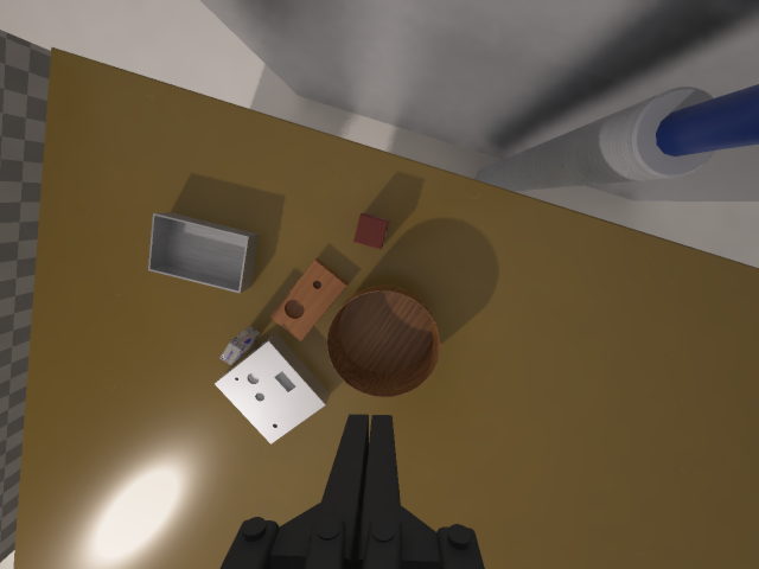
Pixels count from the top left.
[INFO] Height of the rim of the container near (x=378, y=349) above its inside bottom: 1.9 in
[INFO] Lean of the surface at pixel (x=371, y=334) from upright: 90 deg
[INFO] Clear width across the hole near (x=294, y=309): 1.0 in
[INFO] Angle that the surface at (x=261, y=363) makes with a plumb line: 90 deg
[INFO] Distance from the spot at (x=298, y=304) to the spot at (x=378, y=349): 4.7 in
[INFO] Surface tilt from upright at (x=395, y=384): 5 deg
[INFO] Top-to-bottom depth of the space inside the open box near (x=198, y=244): 1.2 in
